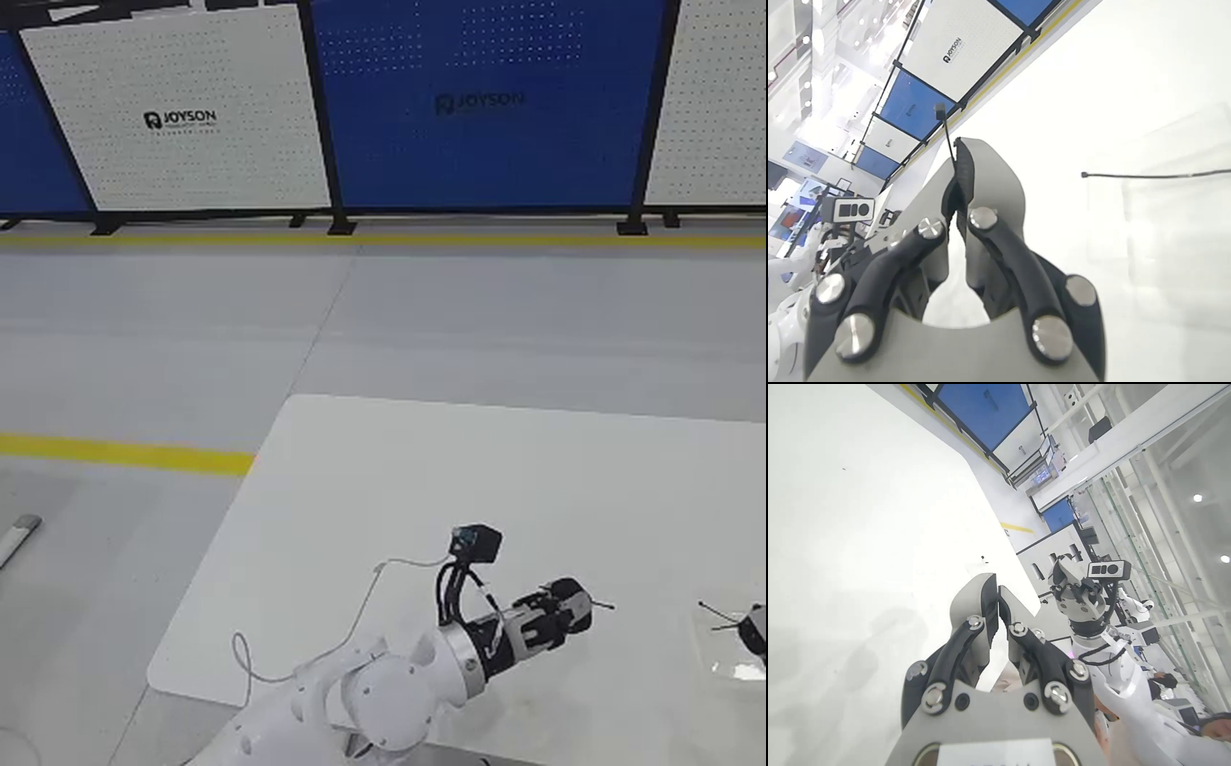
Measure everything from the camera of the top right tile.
The point at x=1158, y=327 — depth (centimetres)? Roughly is fine. Number only. -> 19
Estimate depth: the point at x=1212, y=252. Measure in centimetres. Roughly is fine. Number only. -> 18
Camera distance of the point at x=1115, y=286 (centimetres)? Roughly is fine. Number only. -> 22
Compute the depth of the point at x=1019, y=9 in camera coordinates. Measure in centimetres. Roughly is fine. Number only. -> 221
So how far away from us is the point at x=1038, y=90 in this picture (centimetres)? Roughly is fine. Number only. -> 48
